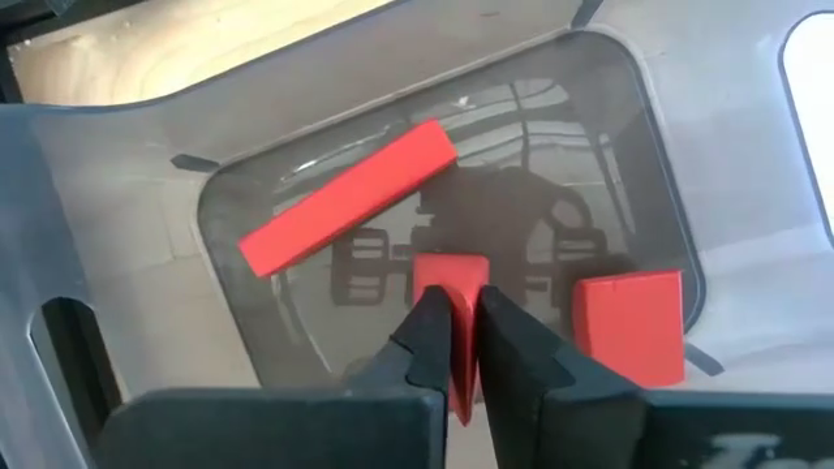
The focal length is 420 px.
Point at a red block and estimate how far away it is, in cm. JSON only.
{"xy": [392, 171], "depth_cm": 14.1}
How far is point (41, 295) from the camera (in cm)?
17.5
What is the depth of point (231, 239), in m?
0.17
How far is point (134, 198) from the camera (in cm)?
17.3
